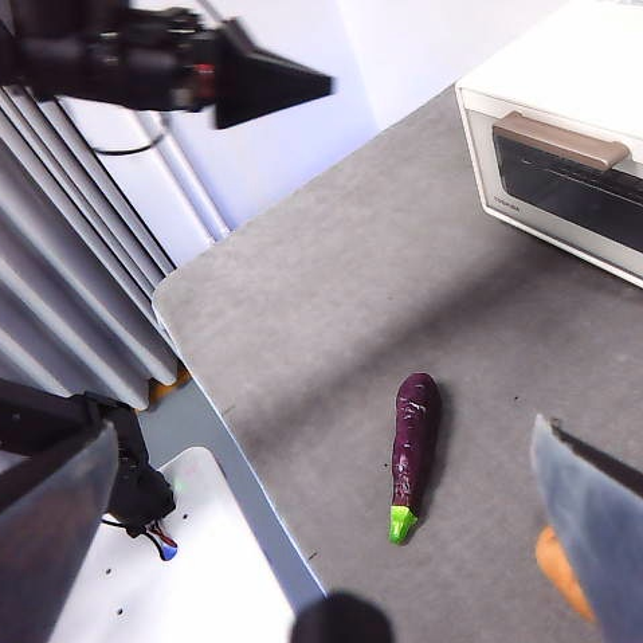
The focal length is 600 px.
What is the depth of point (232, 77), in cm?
38.7
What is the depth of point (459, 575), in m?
0.093
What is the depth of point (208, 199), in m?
1.595
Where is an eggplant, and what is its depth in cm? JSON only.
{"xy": [419, 399], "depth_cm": 58.8}
